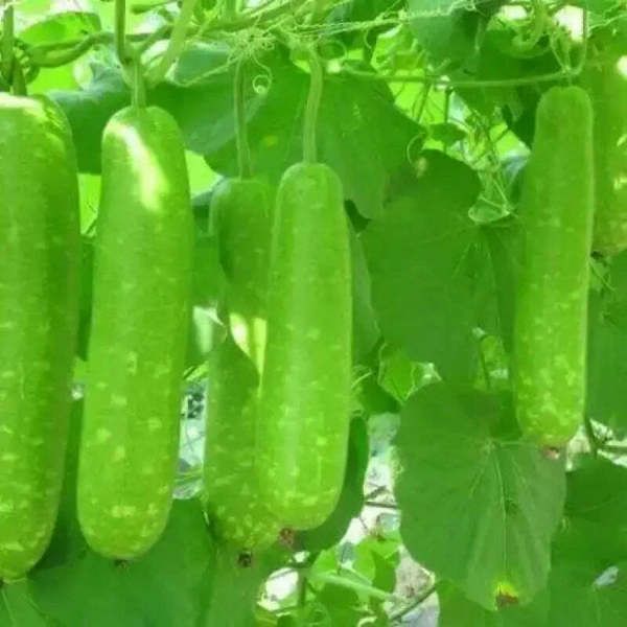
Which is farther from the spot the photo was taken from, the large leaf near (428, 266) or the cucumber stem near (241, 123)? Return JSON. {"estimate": "large leaf"}
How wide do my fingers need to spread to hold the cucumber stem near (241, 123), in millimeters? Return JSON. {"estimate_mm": 9}
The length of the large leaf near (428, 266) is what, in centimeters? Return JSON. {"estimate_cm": 22.3}
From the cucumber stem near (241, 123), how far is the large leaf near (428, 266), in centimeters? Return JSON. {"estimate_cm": 40.4}
